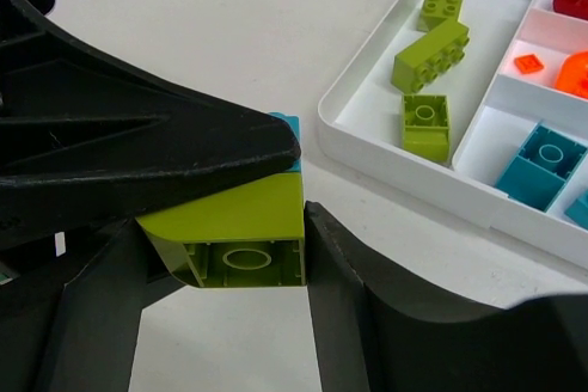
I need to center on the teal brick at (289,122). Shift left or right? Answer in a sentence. To center on the teal brick at (289,122), the arm must translate right.
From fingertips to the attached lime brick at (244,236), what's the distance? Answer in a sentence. Right now, the attached lime brick at (244,236) is 0.032 m from the gripper tips.
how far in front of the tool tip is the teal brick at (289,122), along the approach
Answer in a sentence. Measured along the approach axis, the fingertips are short of the teal brick at (289,122) by 0.011 m.
